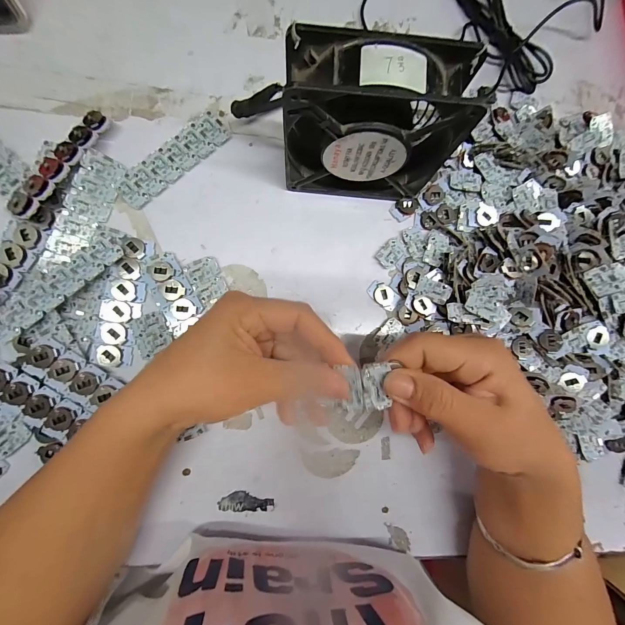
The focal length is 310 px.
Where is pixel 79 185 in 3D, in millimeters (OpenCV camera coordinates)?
(-190, -104, 250)

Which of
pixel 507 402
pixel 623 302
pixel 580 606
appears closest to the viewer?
pixel 507 402

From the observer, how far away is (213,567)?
0.19 m

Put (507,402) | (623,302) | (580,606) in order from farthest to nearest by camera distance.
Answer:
(623,302) > (580,606) > (507,402)

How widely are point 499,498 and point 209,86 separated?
16.54 inches

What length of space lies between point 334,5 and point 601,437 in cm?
48.7

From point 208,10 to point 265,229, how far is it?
21.4cm

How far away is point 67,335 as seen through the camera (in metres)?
0.24

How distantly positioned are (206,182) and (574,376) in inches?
14.68

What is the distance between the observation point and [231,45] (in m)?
0.29

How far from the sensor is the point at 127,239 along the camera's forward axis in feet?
0.84

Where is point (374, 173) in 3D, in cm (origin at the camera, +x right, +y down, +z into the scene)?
(5.0, -11.2, 24.7)

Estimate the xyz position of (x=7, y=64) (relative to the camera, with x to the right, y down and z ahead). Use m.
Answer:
(-0.264, -0.214, 0.264)

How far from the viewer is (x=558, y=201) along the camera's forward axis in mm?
296

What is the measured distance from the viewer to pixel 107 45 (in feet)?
0.91

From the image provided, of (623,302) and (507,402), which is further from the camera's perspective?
(623,302)

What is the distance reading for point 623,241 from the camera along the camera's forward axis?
29.3cm

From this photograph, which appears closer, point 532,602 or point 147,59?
point 532,602

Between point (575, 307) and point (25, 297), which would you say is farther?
point (575, 307)

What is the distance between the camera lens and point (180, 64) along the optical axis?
28.1cm

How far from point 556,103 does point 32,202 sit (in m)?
0.50

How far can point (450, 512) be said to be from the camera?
0.28 m

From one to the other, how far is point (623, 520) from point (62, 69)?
670 millimetres
